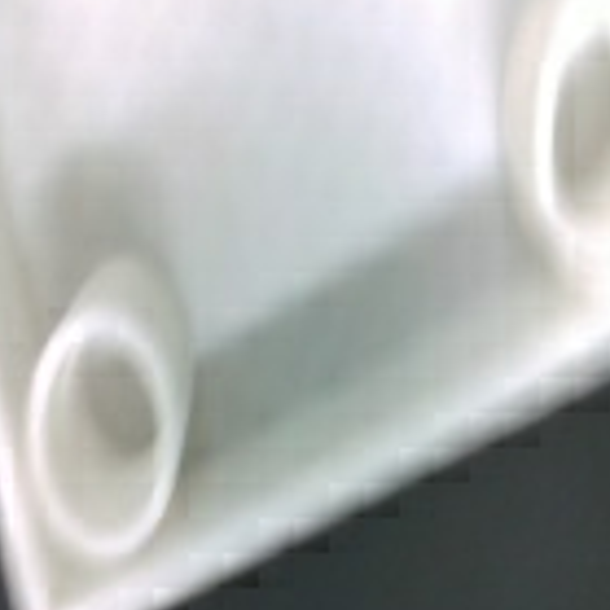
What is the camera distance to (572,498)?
0.603 feet

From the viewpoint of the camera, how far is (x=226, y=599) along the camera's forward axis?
185 millimetres

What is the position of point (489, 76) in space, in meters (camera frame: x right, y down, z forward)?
(0.044, -0.030, 0.167)

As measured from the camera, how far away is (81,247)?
0.551 ft

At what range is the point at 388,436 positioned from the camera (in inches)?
5.89

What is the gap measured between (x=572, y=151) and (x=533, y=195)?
1.9 cm

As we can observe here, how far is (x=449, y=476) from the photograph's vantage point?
182 mm

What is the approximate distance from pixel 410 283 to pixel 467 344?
17 millimetres

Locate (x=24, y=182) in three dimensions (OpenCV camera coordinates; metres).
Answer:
(-0.066, -0.016, 0.165)

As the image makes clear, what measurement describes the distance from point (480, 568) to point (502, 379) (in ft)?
0.159

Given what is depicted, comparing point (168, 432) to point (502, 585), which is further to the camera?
point (502, 585)

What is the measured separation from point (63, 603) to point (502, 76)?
0.121m

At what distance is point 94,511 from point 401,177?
0.275 feet

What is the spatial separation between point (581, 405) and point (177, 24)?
4.51 inches

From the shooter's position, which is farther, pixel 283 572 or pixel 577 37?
pixel 283 572

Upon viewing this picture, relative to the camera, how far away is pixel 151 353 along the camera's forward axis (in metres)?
0.145

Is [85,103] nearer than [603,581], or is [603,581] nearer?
[85,103]

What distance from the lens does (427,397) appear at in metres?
0.151

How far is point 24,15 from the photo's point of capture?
0.160 m

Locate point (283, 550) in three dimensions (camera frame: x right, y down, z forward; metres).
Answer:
(-0.006, 0.037, 0.184)

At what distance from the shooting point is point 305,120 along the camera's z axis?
0.545ft
